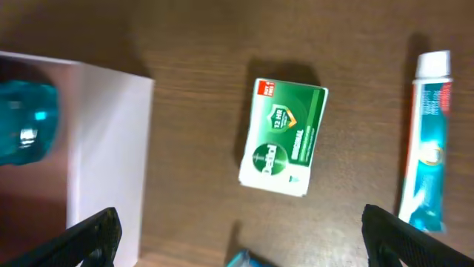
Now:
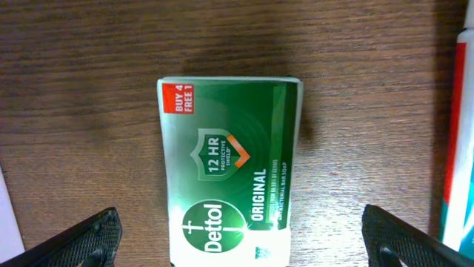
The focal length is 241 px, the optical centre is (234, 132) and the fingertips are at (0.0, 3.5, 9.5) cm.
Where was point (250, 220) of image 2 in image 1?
[290, 158]
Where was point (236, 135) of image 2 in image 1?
[291, 110]
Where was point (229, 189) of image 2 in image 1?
[282, 138]
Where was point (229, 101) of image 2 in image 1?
[290, 93]
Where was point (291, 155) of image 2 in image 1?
[317, 125]
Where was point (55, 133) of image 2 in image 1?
[185, 101]
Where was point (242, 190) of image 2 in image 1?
[289, 140]
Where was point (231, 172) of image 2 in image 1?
[285, 129]
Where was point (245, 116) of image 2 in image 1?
[297, 101]
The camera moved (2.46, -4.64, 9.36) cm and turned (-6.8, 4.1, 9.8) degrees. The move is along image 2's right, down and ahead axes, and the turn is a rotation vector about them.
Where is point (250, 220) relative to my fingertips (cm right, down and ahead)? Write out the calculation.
Match in image 1: (290, 158)
Lens distortion: small
Without the rotation = (290, 158) rotated by (6.8, -4.1, -9.8) degrees = (273, 121)
Shift in y = 121 - 220 = -99 px
Pixels from centre = 121 - 132 = -11 px
Depth = (focal length * move down - pixels from centre * move ahead) / shift = (241 * (-4.64) - (-11) * 9.36) / (-99) = (-1118.24 - (-102.96)) / (-99) = -1015.28 / (-99) = 10.3 cm
Right of the camera = (x - centre x) * depth / focal length = (250 - 234) * 10.3 / 241 = 0.7 cm
Down from the camera = (y - centre y) * depth / focal length = (220 - 132) * 10.3 / 241 = 3.8 cm
Offset = (right, down, depth) - fingertips = (0.7, 3.8, 10.3) - (0.0, 3.5, 9.5) = (0.7, 0.3, 0.8) cm
Between the fingers? maybe
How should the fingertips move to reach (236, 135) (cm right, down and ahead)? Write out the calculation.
Match in image 1: (291, 110)
Lens distortion: small
Without the rotation = (291, 110) rotated by (6.8, -4.1, -9.8) degrees = (267, 73)
Shift in y = 73 - 135 = -62 px
Pixels from centre = 73 - 132 = -59 px
Depth = (focal length * move down - pixels from centre * move ahead) / shift = (241 * (-4.64) - (-59) * 9.36) / (-62) = (-1118.24 - (-552.24)) / (-62) = -566 / (-62) = 9.1 cm
Right of the camera = (x - centre x) * depth / focal length = (236 - 234) * 9.1 / 241 = 0.1 cm
Down from the camera = (y - centre y) * depth / focal length = (135 - 132) * 9.1 / 241 = 0.1 cm
Offset = (right, down, depth) - fingertips = (0.1, 0.1, 9.1) - (0.0, 3.5, 9.5) = (0.1, -3.4, -0.4) cm
Between the fingers? no
